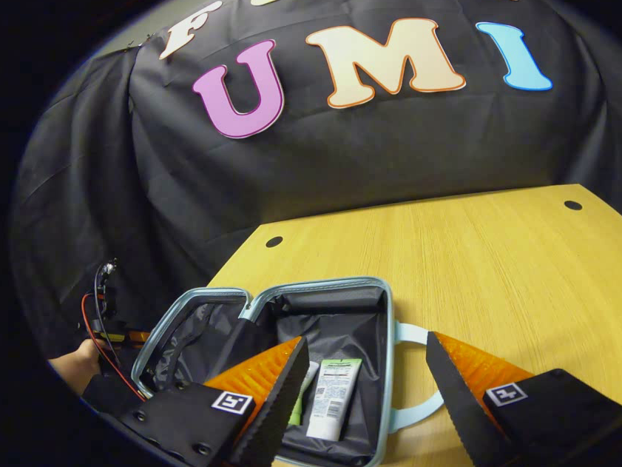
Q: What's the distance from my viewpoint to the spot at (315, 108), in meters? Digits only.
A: 0.543
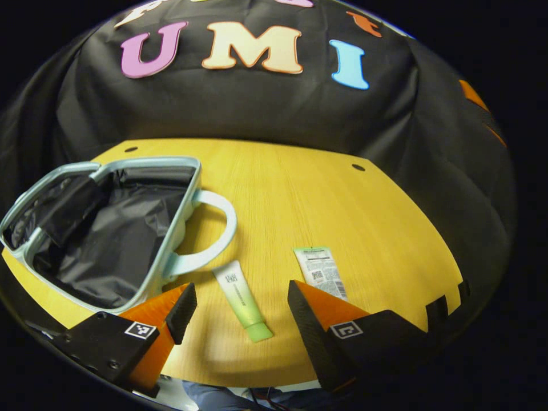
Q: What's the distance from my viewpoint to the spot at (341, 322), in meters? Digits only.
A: 0.076
